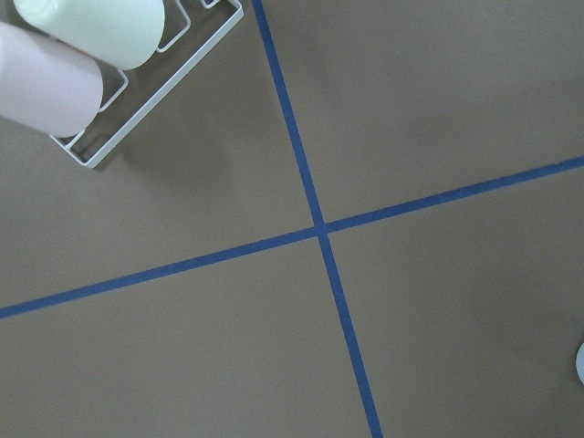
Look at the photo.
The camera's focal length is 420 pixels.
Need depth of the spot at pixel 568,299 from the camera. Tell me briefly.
Relative to the camera, the spot at pixel 568,299 sits at a depth of 0.39 meters.
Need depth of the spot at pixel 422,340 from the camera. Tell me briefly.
Relative to the camera, the spot at pixel 422,340 sits at a depth of 0.40 meters.
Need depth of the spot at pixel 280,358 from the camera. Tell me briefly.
Relative to the camera, the spot at pixel 280,358 sits at a depth of 0.40 meters.
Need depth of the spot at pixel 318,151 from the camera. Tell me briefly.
Relative to the camera, the spot at pixel 318,151 sits at a depth of 0.42 meters.
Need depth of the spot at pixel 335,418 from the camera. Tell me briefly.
Relative to the camera, the spot at pixel 335,418 sits at a depth of 0.39 meters.
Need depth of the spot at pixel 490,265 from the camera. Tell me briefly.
Relative to the camera, the spot at pixel 490,265 sits at a depth of 0.40 meters.
